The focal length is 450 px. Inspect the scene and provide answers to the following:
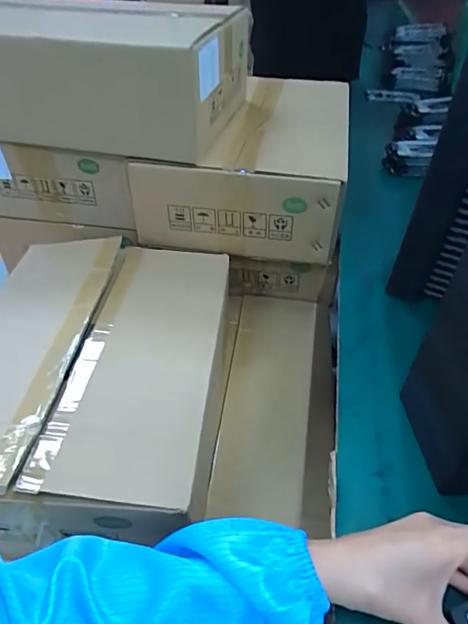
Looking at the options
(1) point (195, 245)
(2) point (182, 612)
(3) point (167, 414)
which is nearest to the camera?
(2) point (182, 612)

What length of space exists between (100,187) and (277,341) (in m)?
0.390

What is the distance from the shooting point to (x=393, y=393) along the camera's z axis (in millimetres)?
464

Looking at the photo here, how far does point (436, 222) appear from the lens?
1.701 feet

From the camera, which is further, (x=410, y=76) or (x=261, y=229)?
(x=410, y=76)

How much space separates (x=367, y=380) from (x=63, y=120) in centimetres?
51.5

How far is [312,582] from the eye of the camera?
297mm

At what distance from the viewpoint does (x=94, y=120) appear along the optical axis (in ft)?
1.904

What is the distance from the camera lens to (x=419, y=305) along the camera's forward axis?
574 millimetres

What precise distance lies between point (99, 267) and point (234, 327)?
25.5 cm

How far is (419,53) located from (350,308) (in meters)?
1.108

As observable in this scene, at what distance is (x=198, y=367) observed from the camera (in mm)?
556

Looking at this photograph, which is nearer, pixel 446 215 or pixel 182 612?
pixel 182 612

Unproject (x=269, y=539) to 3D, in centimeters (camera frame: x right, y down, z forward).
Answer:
(2.6, 16.4, 32.2)

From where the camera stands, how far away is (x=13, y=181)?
2.427 feet

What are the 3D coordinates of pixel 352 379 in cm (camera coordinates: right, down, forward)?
(13.1, 7.4, 49.5)

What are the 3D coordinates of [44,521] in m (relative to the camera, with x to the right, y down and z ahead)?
(-0.197, 0.218, 0.465)

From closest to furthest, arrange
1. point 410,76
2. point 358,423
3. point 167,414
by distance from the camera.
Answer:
point 358,423 < point 167,414 < point 410,76

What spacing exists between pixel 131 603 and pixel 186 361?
11.60 inches

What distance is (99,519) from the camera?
0.424 metres

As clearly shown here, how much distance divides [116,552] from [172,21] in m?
0.684

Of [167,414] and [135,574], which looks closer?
[135,574]

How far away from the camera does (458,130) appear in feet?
1.517
